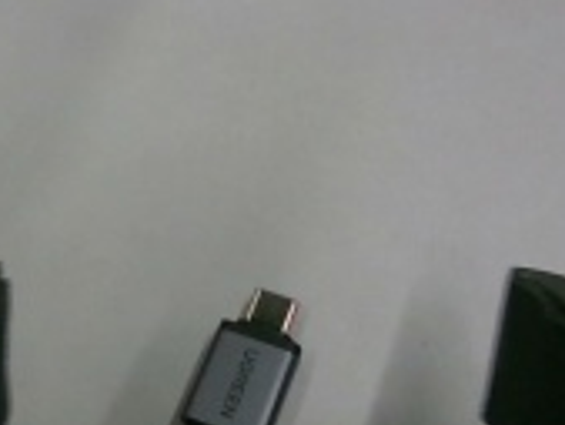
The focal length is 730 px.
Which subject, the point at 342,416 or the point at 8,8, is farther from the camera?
the point at 8,8

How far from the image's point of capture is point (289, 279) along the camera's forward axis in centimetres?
13.3

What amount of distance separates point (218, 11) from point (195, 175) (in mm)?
43

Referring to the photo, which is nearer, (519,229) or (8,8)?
(519,229)

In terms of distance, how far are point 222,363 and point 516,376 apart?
46 mm

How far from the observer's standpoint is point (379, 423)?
4.71 inches

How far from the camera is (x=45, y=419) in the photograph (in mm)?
117

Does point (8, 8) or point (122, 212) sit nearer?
point (122, 212)

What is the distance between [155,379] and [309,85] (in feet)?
0.229

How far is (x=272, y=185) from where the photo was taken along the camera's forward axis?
0.469 ft

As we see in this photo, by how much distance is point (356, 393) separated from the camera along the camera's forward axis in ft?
0.401

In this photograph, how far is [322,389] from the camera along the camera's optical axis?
0.401ft

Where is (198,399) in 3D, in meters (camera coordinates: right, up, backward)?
(-0.013, -0.030, -0.113)

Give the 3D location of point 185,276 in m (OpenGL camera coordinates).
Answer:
(-0.018, -0.012, -0.132)

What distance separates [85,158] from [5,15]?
1.83 inches

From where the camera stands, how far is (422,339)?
0.128m

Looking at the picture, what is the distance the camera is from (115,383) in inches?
4.76

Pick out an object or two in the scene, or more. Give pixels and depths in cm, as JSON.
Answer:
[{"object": "small grey USB adapter", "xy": [242, 386], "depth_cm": 11.5}]
